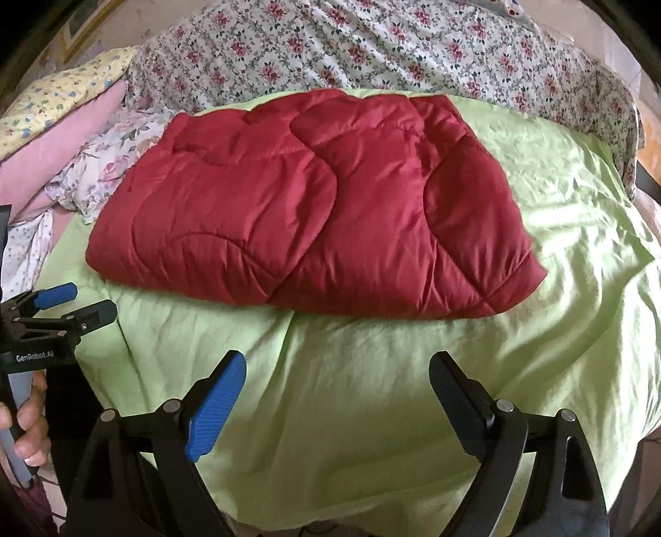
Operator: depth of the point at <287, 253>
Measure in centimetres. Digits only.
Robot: 15.5
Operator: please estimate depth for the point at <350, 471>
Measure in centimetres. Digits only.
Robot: 12.8
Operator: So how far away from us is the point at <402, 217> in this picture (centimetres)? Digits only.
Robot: 14.8
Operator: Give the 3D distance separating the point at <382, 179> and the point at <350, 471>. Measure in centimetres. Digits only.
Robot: 19.5
